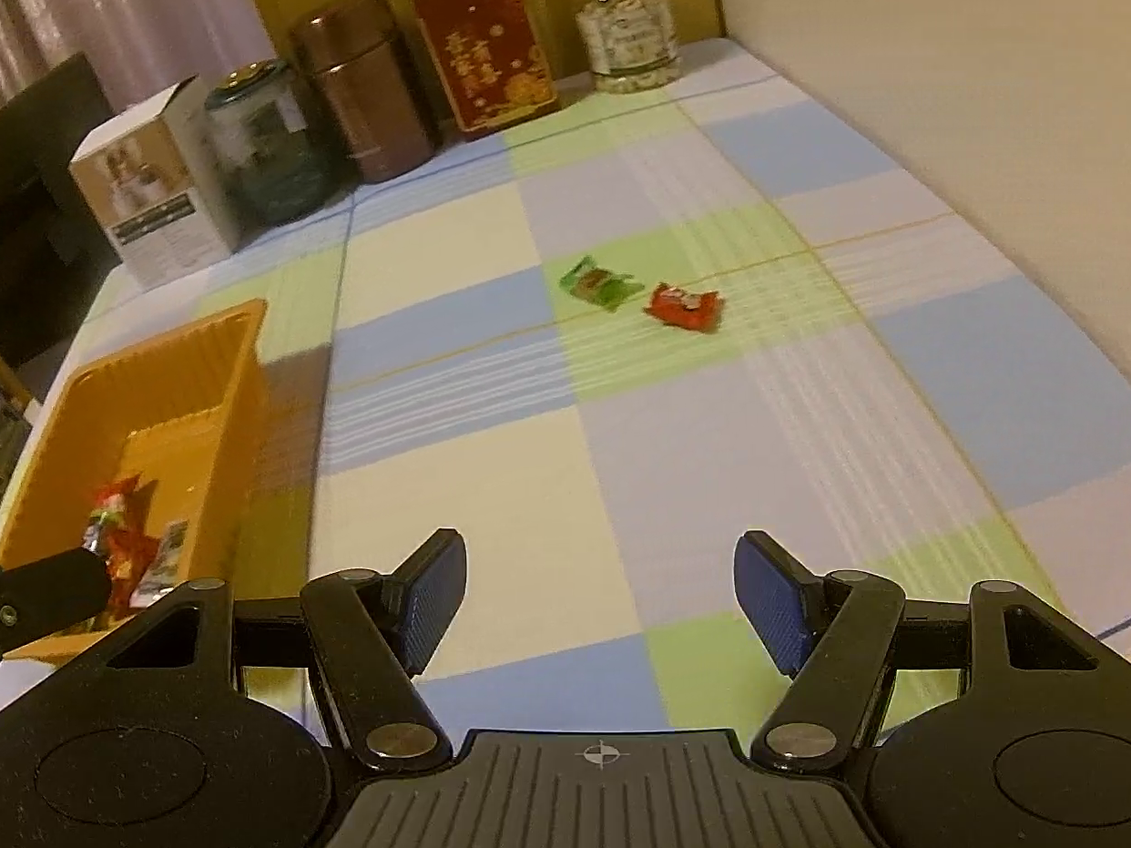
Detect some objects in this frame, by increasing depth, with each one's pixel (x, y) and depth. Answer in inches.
- red wrapped candy: [111, 515]; 14.7 in
- red wrapped candy: [675, 306]; 15.8 in
- green wrapped candy: [590, 282]; 17.4 in
- white cardboard box: [149, 174]; 22.0 in
- dark glass jar: [265, 148]; 23.9 in

